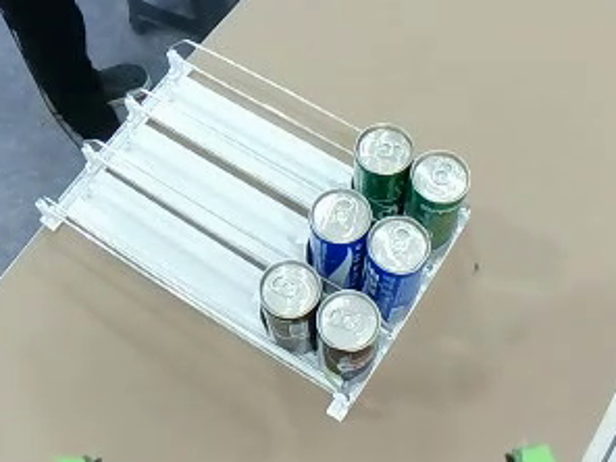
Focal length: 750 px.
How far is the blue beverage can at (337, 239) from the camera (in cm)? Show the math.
Physical size ≈ 4.4 cm
Opposite edges: (311, 239), (365, 239)
Size in the image = 365 - 311 = 54 px
Distance = focal length · physical size / size in the image = 750 · 4.4 / 54 = 61.1 cm
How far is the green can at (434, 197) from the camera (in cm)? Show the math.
Physical size ≈ 4.4 cm
Opposite edges: (411, 190), (460, 206)
Size in the image = √((460 - 411)² + (206 - 190)²) = 52 px
Distance = focal length · physical size / size in the image = 750 · 4.4 / 52 = 63.5 cm
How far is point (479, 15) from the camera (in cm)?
88.0
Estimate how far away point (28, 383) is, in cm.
70.3
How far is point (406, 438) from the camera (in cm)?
67.9
